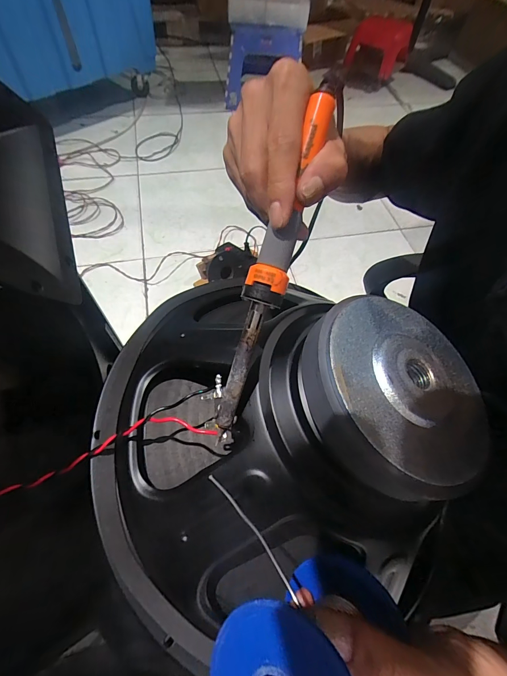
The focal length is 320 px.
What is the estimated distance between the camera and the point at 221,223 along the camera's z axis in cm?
95.7

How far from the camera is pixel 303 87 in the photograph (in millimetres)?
180

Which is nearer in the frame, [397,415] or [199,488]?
[397,415]

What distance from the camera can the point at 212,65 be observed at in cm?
157.9

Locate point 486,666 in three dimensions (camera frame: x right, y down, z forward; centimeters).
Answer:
(9.5, 13.5, 13.0)

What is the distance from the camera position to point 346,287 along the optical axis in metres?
0.886

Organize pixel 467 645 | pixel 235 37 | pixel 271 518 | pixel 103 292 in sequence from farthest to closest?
pixel 235 37, pixel 103 292, pixel 271 518, pixel 467 645

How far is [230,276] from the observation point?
78.2 cm

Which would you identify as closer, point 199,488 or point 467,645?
point 467,645

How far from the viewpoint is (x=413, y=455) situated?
0.587ft

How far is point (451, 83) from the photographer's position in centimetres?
149.6

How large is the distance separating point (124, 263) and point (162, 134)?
2.144 ft

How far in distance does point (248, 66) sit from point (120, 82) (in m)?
0.527

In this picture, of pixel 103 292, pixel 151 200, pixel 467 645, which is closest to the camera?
pixel 467 645

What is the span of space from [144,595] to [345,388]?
7.62 inches

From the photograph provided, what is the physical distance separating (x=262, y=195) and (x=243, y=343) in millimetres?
91

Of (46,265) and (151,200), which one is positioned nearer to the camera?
(46,265)

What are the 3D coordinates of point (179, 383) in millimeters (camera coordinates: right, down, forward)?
(-65, 40, 277)

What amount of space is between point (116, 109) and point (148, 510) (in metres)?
1.488

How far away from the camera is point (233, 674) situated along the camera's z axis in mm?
123

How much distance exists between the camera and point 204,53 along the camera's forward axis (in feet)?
5.240

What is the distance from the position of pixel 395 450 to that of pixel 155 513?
16.2 cm

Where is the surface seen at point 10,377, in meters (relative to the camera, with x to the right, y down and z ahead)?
(-0.365, 0.059, 0.478)
